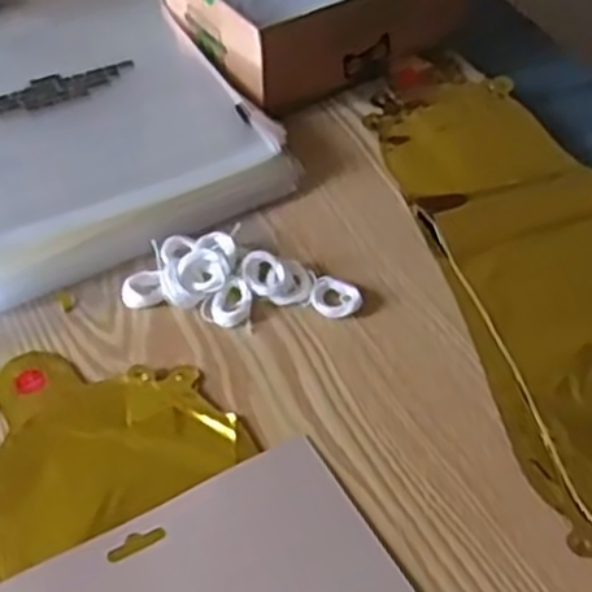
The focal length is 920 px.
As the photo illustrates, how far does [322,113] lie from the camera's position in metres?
0.64

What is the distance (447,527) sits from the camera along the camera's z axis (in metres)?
0.44

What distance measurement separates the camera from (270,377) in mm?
493

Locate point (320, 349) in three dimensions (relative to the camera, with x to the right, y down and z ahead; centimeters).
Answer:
(1.4, 3.0, 50.6)

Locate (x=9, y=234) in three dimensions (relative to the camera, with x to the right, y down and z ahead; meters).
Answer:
(-0.167, -0.036, 0.548)

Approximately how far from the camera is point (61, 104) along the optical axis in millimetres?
606

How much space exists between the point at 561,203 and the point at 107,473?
33.0 centimetres

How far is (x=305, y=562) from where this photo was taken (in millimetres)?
424

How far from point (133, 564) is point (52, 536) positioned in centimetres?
4.2

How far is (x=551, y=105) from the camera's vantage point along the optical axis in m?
0.68

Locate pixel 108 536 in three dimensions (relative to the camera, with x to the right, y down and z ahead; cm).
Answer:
(-8.7, 11.2, 43.1)

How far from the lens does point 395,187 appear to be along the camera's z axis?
0.59m

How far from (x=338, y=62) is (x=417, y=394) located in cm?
26.3

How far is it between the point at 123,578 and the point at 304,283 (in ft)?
0.64

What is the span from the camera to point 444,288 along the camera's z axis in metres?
0.54

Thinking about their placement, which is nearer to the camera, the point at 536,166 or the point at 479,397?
the point at 479,397

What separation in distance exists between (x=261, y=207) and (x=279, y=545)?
228mm

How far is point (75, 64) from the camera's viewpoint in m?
0.63

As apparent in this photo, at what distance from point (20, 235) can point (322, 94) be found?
230 mm

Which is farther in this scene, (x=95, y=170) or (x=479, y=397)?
(x=95, y=170)
